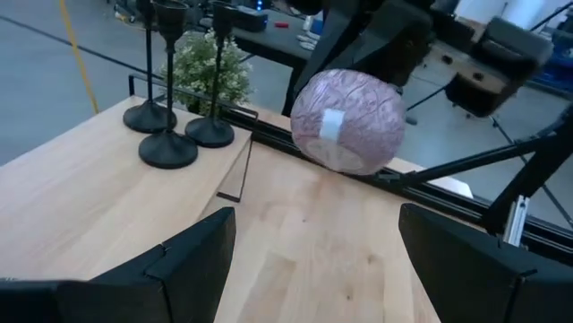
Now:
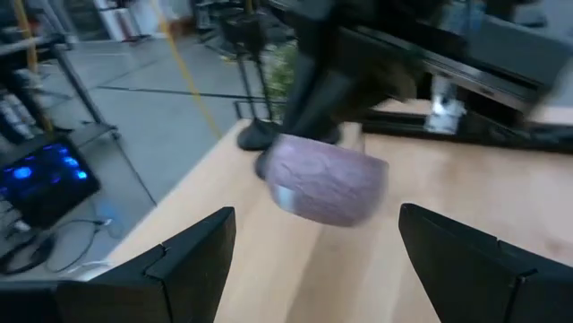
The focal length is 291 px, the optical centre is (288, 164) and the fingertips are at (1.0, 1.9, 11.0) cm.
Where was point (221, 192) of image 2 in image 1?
[94, 167]
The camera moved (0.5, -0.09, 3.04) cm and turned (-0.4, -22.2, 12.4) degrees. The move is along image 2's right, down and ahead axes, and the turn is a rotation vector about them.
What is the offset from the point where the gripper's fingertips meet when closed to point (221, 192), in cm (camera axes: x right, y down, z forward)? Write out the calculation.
Match in image 1: (94, 167)
Lens distortion: small, but there's too little parallax to triangulate reliably
Depth ≈ 33.4 cm
Right of the camera = (x - centre x) · depth / focal length = (221 - 288) · 33.4 / 291 = -7.7 cm
Down from the camera = (y - centre y) · depth / focal length = (192 - 164) · 33.4 / 291 = 3.2 cm
From the fingertips = (right, down, depth) - fingertips = (-7.7, 3.2, 33.4) - (1.0, 1.9, 11.0) = (-8.7, 1.3, 22.4) cm
Would the fingertips close on that exact spot? no
